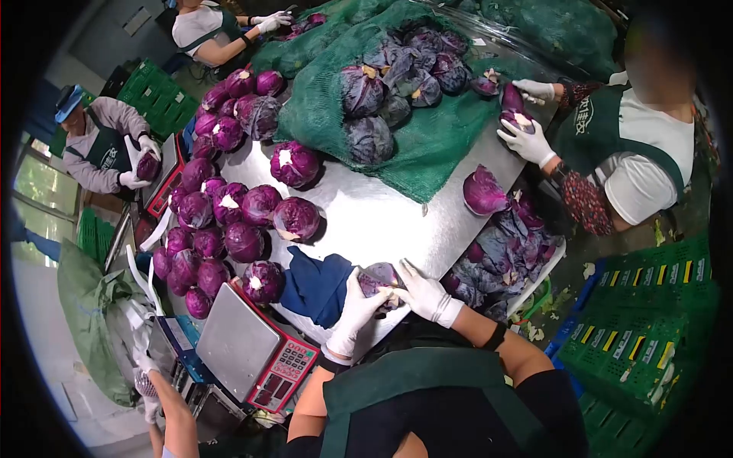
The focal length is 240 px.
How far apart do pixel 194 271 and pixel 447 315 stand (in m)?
0.695

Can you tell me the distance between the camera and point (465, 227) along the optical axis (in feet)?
1.839

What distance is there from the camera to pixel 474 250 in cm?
74.2

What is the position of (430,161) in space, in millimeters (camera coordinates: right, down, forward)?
(152, -161, 553)

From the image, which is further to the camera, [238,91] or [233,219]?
[238,91]

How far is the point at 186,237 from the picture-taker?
61.1 cm

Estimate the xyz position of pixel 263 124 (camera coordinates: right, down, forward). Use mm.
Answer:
(-311, -297, 595)

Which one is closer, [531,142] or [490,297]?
[531,142]

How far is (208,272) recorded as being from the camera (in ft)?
1.757

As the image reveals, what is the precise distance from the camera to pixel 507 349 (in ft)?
1.013

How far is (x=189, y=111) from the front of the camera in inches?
74.92

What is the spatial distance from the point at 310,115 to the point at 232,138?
386 mm

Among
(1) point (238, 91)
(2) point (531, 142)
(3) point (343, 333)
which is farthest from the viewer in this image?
(1) point (238, 91)

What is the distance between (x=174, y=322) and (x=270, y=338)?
463 millimetres

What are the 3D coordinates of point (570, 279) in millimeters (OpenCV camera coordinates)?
(1371, 368, 1123)

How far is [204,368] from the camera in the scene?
487 mm

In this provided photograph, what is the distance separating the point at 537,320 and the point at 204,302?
1.698m

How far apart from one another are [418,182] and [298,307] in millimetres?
435

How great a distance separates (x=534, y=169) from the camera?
760 mm

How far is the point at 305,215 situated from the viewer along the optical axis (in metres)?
0.526

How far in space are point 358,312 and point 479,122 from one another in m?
0.565

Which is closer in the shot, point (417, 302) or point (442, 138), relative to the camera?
point (417, 302)

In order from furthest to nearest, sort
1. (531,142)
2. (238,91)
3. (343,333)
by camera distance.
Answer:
(238,91) → (531,142) → (343,333)
